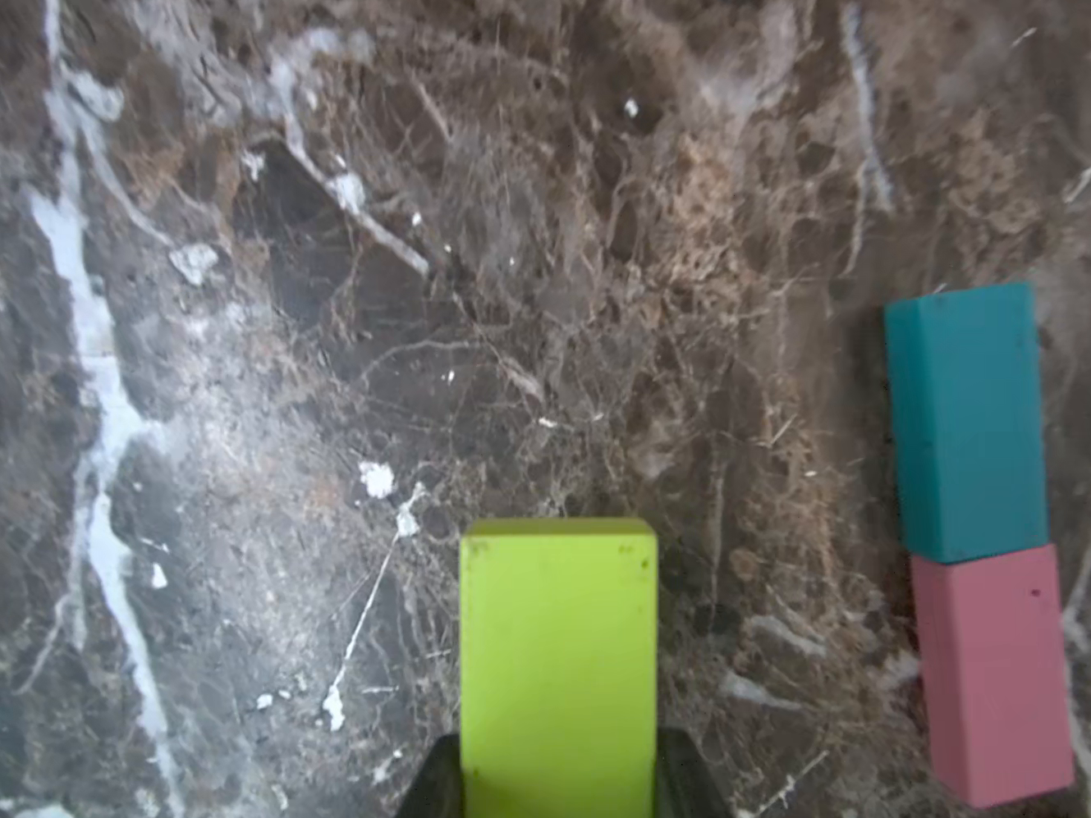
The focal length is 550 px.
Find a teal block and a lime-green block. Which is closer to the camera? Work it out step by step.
Teal block: at (961, 340), depth ≈ 13.0 cm
Lime-green block: at (556, 579), depth ≈ 8.1 cm
Compare the depths: 8.1 < 13.0
Closer to the camera: lime-green block
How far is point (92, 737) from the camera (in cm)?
13.8
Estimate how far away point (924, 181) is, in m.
0.14
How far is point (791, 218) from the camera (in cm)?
13.9
